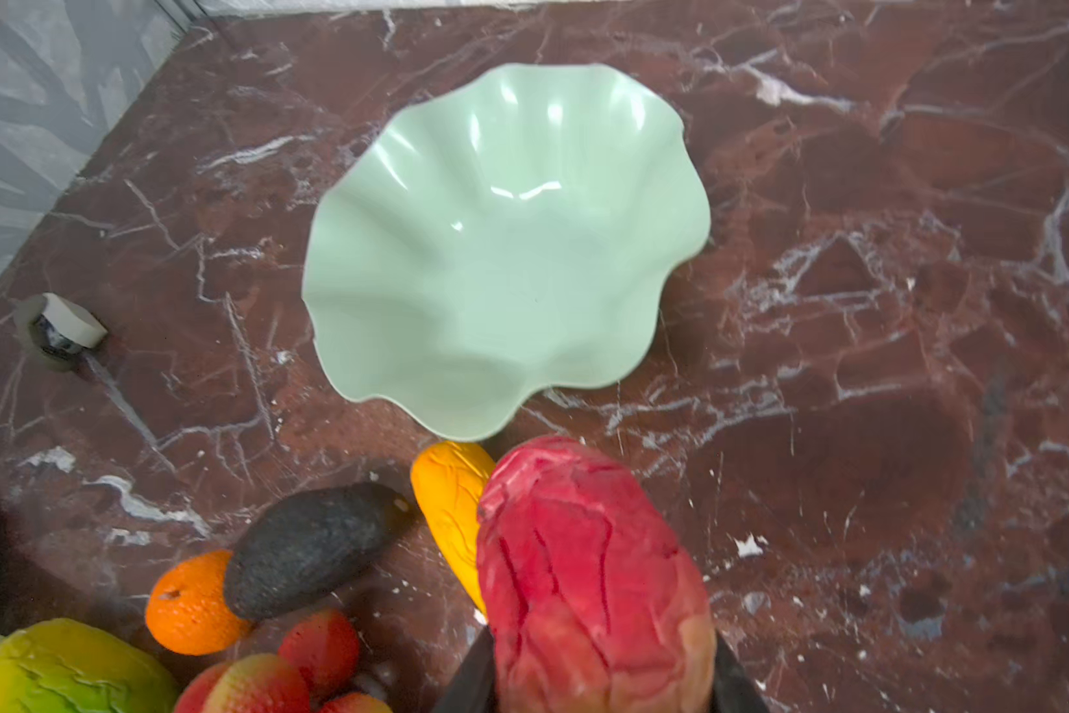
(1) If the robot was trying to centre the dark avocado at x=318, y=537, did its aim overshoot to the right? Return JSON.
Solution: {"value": "yes"}
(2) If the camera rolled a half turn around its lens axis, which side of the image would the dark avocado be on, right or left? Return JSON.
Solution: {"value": "right"}
